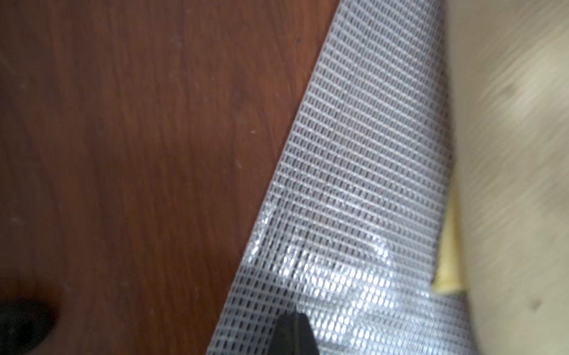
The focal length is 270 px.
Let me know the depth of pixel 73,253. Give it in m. Looking through the camera, pixel 73,253 is about 0.082m away.
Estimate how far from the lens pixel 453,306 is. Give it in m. The depth of pixel 453,306 is 0.113m.
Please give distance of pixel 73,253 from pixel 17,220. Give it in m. Going straight from pixel 73,253 to pixel 17,220 covers 0.016m.
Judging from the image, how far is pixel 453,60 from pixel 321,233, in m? The distance separating pixel 453,60 and pixel 321,233 is roughly 0.077m.
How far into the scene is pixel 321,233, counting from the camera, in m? Pixel 321,233 has a depth from the camera of 0.100m.
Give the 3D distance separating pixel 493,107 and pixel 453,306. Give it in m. The Euclidean distance from pixel 493,107 to pixel 453,306 measures 0.076m.
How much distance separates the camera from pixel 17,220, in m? From where the picture was taken, pixel 17,220 is about 0.078m away.
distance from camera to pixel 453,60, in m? Pixel 453,60 lies at roughly 0.096m from the camera.
